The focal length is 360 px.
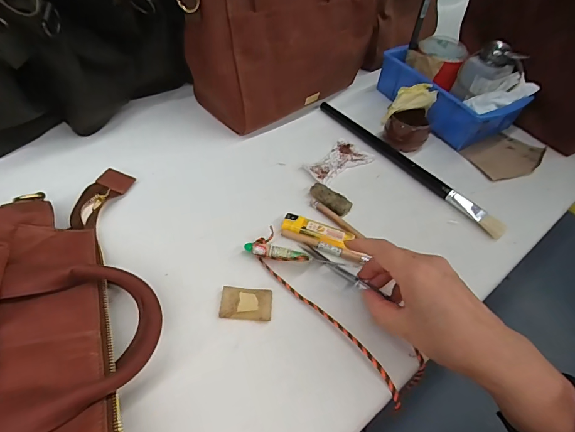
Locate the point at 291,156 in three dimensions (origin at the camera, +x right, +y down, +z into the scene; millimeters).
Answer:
(5, -78, 479)

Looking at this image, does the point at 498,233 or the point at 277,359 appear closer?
the point at 277,359

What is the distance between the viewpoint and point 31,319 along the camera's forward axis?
270mm

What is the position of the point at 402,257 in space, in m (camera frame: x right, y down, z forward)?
(0.092, 0.033, 0.290)

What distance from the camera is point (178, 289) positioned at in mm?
343

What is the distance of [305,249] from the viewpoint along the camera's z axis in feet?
1.251

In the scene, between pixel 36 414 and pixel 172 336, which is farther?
pixel 172 336

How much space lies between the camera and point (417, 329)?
279 millimetres

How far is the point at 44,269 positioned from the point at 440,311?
0.310m

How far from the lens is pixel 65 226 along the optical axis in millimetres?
360

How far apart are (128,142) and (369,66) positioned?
16.93 inches

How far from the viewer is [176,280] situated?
0.348 metres

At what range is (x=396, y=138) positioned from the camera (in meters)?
0.510

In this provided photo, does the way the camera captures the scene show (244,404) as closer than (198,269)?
Yes

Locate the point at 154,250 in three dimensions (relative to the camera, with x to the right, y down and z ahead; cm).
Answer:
(-13.4, 3.4, 36.4)

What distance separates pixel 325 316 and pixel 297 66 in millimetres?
336

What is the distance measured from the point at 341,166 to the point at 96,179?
0.293 m

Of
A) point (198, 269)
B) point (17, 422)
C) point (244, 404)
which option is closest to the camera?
point (17, 422)

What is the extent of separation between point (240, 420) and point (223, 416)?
0.52 inches

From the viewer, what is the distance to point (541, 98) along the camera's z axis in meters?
0.582

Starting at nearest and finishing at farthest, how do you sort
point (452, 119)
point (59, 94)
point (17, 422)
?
point (17, 422) → point (59, 94) → point (452, 119)

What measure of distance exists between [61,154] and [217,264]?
24.2 centimetres

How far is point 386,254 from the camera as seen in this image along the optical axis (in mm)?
298
